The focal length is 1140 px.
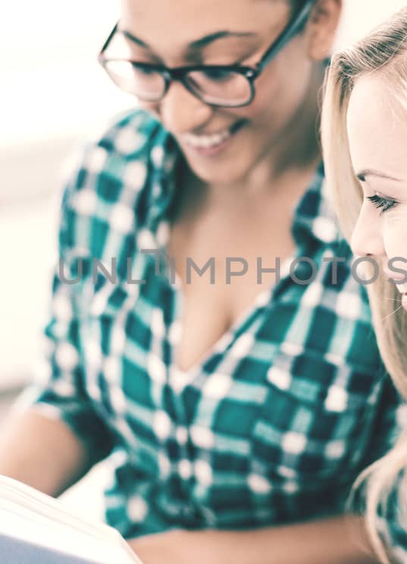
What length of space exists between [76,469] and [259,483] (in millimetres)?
304

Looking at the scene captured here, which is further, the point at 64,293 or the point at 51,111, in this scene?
the point at 51,111

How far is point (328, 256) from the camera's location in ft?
4.39

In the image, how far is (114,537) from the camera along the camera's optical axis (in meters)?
0.75

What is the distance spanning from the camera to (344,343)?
4.32 feet

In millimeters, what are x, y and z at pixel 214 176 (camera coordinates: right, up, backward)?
(13, 126, -1358)

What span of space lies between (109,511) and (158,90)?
57 cm

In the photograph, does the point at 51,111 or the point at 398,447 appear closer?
the point at 398,447

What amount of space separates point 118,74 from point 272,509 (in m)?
0.56

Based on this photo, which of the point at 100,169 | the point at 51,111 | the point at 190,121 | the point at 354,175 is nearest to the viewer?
the point at 354,175

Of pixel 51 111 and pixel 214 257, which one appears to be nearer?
pixel 214 257

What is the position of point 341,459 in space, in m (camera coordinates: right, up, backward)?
(0.17, -0.21, -1.36)

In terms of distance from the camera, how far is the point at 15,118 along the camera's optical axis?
2626mm

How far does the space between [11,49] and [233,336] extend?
5.40 ft

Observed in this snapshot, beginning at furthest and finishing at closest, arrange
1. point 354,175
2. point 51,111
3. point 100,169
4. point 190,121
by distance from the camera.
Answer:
point 51,111, point 100,169, point 190,121, point 354,175

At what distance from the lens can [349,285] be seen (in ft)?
4.37

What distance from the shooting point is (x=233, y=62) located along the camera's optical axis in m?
1.25

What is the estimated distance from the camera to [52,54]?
283cm

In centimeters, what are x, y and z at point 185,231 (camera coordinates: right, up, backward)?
(-2, 7, -148)

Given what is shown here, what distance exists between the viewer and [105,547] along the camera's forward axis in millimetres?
719

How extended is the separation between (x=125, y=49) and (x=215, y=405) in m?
0.43

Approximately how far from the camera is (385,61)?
35.8 inches

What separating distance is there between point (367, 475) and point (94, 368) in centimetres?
39
